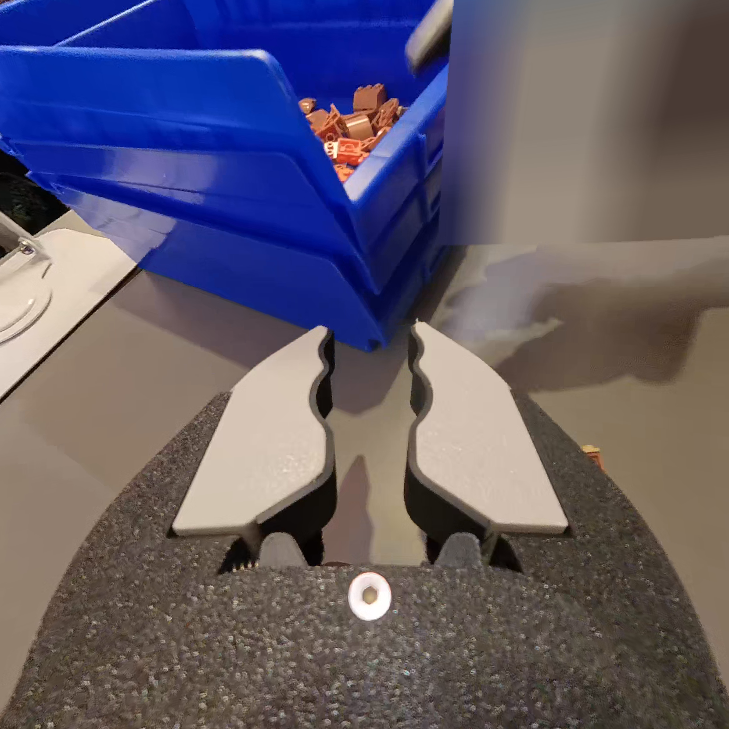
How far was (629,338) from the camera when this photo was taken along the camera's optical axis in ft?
0.749

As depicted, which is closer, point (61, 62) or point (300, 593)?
point (300, 593)

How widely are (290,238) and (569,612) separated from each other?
0.172 m

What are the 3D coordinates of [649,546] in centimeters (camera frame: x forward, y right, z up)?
(5.9, 4.8, -3.0)

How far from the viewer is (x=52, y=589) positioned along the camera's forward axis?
21.0cm

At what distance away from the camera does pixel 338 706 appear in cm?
4.2

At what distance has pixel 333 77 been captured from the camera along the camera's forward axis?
0.294 metres

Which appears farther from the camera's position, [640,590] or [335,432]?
[335,432]

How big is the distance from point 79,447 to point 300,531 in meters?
0.264

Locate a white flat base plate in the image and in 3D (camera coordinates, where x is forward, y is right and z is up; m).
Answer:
[2, 321], at (0.327, -0.327, 0.040)

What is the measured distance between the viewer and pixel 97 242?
0.385 m

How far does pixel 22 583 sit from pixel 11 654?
0.034 metres

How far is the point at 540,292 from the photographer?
0.852 ft

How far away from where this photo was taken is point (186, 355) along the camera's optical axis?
0.285 metres

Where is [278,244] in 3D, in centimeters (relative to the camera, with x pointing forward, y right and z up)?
(17.8, -4.3, 6.1)

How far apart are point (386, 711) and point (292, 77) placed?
0.410 m

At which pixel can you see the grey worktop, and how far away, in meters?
[134, 390], 0.276 meters

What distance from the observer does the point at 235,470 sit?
7.4 cm

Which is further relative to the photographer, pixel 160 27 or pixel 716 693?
pixel 160 27
